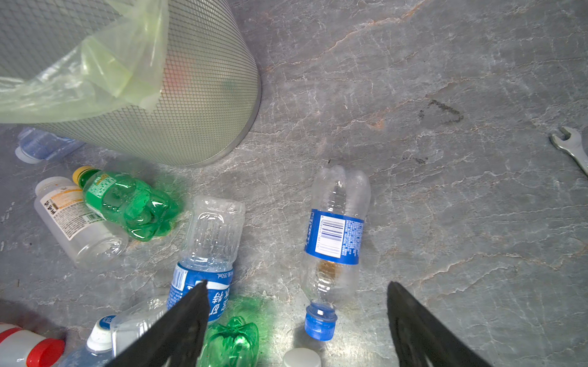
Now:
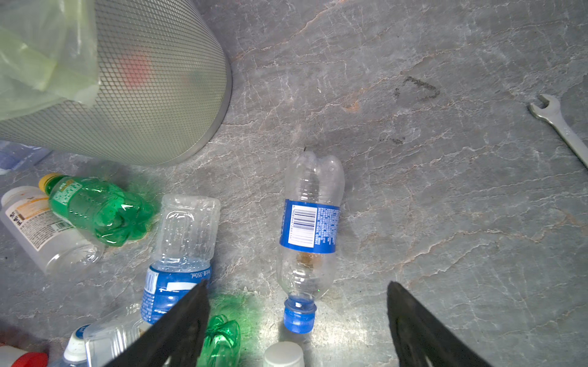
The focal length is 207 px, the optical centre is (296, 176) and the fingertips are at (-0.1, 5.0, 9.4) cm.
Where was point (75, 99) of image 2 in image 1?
[139, 105]
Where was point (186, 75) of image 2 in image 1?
[220, 84]
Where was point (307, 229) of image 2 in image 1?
[334, 240]
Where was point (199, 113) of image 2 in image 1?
[230, 121]
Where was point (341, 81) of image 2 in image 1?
[368, 100]
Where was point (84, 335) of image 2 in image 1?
[110, 326]
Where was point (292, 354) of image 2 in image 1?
[310, 360]
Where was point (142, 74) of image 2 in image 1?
[181, 79]
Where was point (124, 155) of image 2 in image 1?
[157, 154]
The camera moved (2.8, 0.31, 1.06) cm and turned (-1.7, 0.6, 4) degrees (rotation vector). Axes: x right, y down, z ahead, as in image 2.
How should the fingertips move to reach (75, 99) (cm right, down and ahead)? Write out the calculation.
Same point in image 1: (139, 105)
Lens distortion: small
Corrected for the turn = (139, 105) rotated by (1.7, -0.6, -4) degrees = (129, 109)
Shift in x = 129 − 75 = 54 px
Pixels from centre = 129 − 296 = -167 px
Depth = (focal length × move right − pixels from centre × move ahead) ÷ shift = (207 × 2.8 − (-167) × 1.06) ÷ 54 = (579.6 − (-177.02)) ÷ 54 = 756.62 ÷ 54 = 14.0 cm
Right of the camera ≈ -15.1 cm
Down from the camera ≈ -4.9 cm
From the fingertips = (right, down, depth) − fingertips = (-15.1, -4.9, 14.0) − (-0.1, 5.0, 9.4) = (-15.0, -9.9, 4.6) cm
Between the fingers? no
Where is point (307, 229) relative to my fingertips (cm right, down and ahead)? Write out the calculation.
Same point in image 1: (334, 240)
Lens distortion: small
Corrected for the turn = (334, 240) rotated by (1.7, -0.6, -4) degrees = (336, 231)
Shift in x = 336 − 307 = 29 px
Pixels from centre = 336 − 296 = 40 px
Depth = (focal length × move right − pixels from centre × move ahead) ÷ shift = (207 × 2.8 − 40 × 1.06) ÷ 29 = (579.6 − 42.4) ÷ 29 = 537.2 ÷ 29 = 18.5 cm
Right of the camera ≈ 0.9 cm
Down from the camera ≈ 4.5 cm
From the fingertips = (right, down, depth) − fingertips = (0.9, 4.5, 18.5) − (-0.1, 5.0, 9.4) = (1.0, -0.5, 9.1) cm
Between the fingers? no
